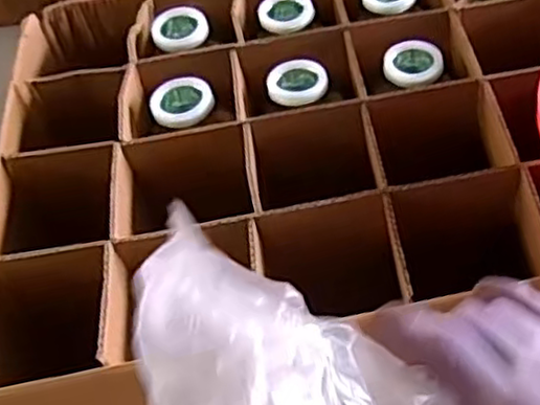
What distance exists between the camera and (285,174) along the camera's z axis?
671 mm

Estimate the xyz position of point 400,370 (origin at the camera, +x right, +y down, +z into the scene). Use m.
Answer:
(0.065, 0.085, 0.343)

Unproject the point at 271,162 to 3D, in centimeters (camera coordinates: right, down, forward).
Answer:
(0.3, -3.7, 66.9)

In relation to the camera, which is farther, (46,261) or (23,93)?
(23,93)

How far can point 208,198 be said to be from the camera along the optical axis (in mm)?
708

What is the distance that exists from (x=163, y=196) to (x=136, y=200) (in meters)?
0.026

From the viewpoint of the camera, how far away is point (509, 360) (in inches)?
10.89

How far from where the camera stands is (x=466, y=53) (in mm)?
676

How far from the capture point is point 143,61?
760mm

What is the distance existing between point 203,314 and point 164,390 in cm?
3.2

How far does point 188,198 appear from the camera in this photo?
0.713 meters

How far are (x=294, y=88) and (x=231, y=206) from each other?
0.431 feet

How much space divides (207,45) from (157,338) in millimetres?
539

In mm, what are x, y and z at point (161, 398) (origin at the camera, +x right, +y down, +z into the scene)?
(-39, 73, 266)

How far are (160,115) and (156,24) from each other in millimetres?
139

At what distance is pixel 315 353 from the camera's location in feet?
0.869

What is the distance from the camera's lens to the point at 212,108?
0.709 metres

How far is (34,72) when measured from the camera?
0.799 m

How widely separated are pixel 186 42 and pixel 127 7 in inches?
3.85
